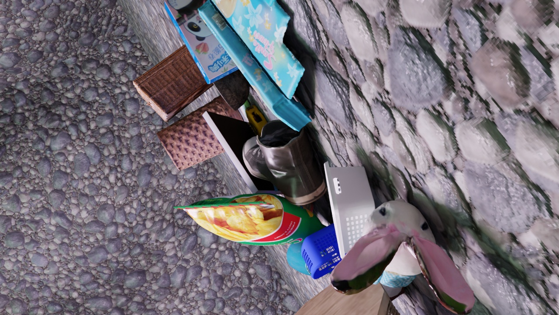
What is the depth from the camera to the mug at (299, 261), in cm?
101.2
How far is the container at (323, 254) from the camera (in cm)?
73.5
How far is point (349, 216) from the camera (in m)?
0.502
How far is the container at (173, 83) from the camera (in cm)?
105.0
